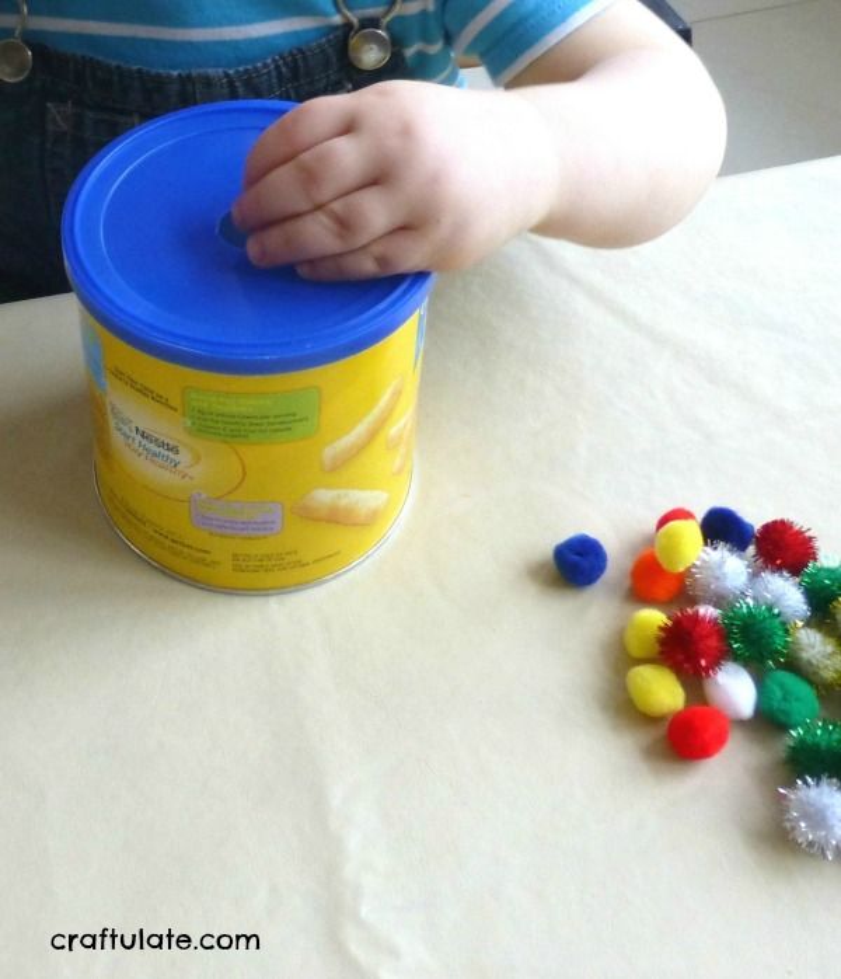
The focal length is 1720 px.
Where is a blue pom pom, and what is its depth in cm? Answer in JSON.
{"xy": [726, 528], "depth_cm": 64.3}
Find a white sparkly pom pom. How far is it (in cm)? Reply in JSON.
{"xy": [718, 575], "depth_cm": 62.7}
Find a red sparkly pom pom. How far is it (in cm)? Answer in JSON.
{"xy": [693, 641], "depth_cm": 60.6}
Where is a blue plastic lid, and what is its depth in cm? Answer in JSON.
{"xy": [194, 264], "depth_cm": 57.0}
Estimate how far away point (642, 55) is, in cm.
67.8
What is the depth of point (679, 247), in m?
0.759
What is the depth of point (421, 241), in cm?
58.5
